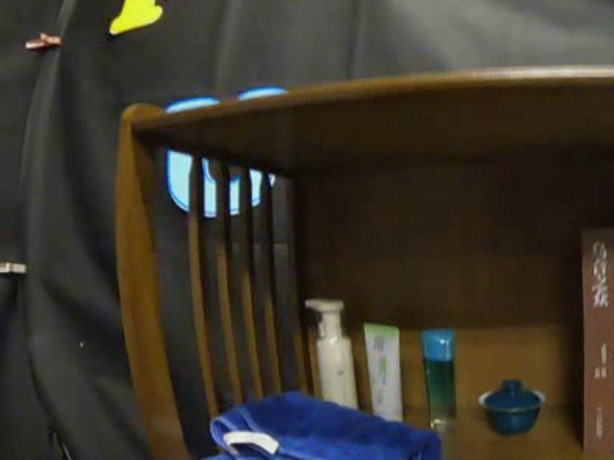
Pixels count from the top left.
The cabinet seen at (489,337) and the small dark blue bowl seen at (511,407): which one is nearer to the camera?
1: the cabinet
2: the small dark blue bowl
2
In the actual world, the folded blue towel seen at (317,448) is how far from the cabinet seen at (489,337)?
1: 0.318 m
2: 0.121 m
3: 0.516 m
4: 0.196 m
1
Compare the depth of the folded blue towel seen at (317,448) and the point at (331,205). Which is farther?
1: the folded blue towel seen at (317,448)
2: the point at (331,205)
2
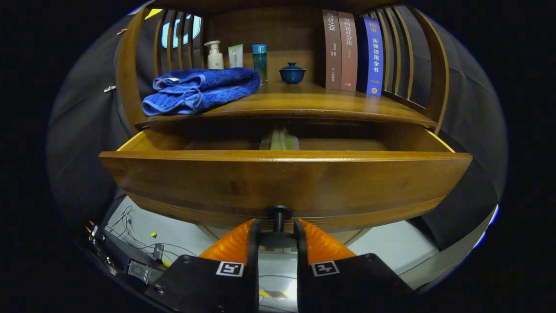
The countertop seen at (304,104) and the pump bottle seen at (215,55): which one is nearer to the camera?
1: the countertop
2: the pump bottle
1
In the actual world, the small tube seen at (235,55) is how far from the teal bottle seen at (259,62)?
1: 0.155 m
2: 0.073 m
2
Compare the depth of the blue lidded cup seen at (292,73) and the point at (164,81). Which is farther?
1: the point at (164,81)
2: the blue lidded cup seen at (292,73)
2
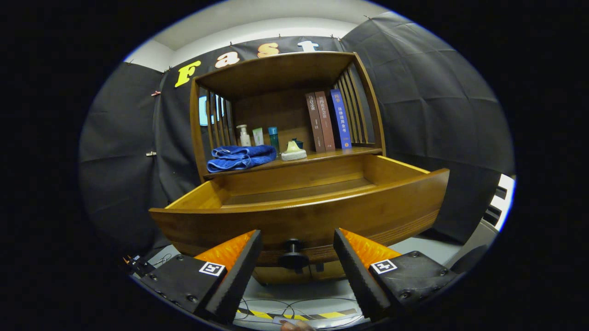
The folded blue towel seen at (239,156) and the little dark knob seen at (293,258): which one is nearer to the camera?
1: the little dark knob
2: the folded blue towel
1
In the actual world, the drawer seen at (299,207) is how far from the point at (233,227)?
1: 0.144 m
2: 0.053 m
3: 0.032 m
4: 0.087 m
4
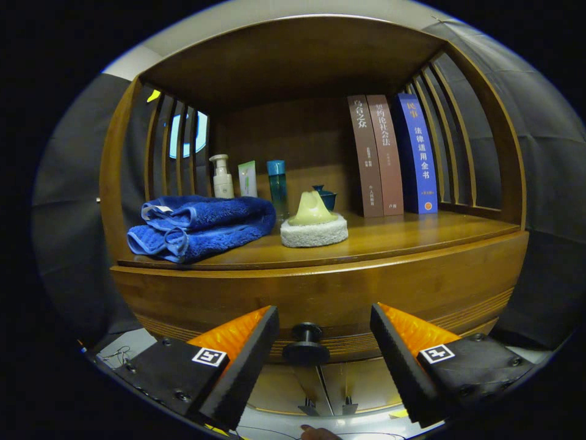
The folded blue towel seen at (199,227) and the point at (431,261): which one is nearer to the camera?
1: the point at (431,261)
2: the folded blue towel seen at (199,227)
1
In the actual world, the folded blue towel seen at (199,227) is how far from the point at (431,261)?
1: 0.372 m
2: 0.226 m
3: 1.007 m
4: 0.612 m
2
